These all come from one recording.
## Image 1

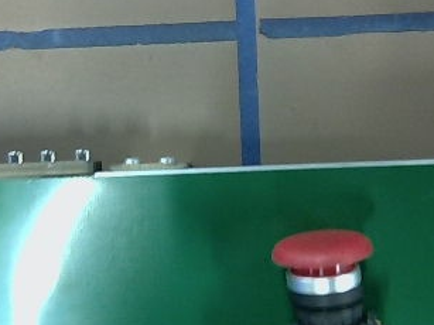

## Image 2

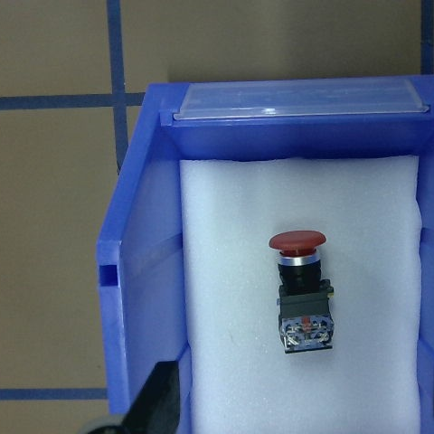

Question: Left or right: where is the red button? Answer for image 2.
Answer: right

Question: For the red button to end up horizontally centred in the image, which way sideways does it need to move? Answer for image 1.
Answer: left

